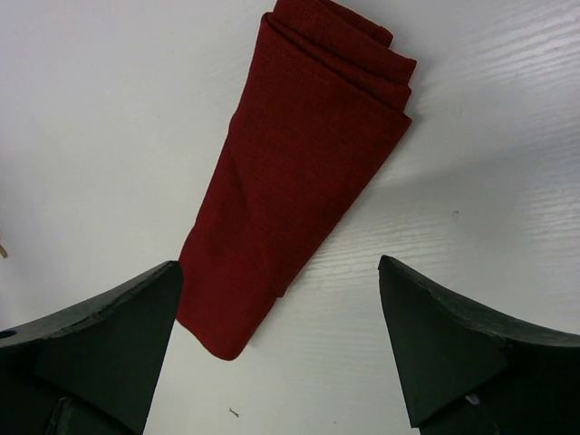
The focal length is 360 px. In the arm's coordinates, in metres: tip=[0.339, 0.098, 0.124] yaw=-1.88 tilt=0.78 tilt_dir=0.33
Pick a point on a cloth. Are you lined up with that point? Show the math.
Cloth: at (319, 120)
Spot straight below the gripper: (360, 214)
Gap right in the image ≈ -0.015 m
Gap up in the image ≈ 0.058 m
Image right, in the arm's axes = (cos(yaw), sin(yaw)) = (cos(-1.88), sin(-1.88)) = (-0.304, -0.953)
Image up, in the arm's axes = (-sin(yaw), cos(yaw)) = (0.953, -0.304)
Move = gap right × image right + gap up × image up = -0.015 × (-0.304, -0.953) + 0.058 × (0.953, -0.304) = (0.060, -0.003) m
New position = tip + move = (0.339, 0.098) + (0.060, -0.003) = (0.399, 0.095) m
Distance to move = √(0.060² + (-0.003)²) = 0.060 m
Lined up (within 0.02 m)? 0.060 ≥ 0.02, so no
